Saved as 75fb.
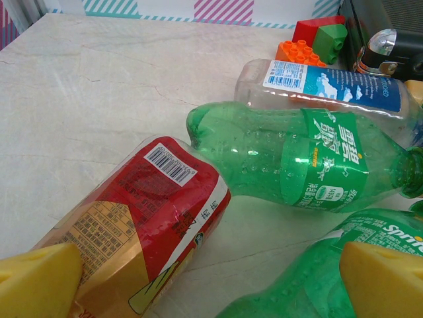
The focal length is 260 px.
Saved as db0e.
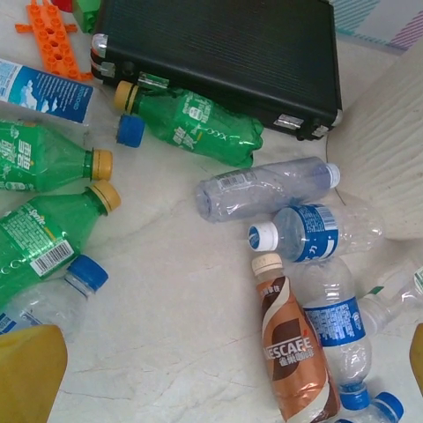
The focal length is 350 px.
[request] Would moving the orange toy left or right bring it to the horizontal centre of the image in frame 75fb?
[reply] left
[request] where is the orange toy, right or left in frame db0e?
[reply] left
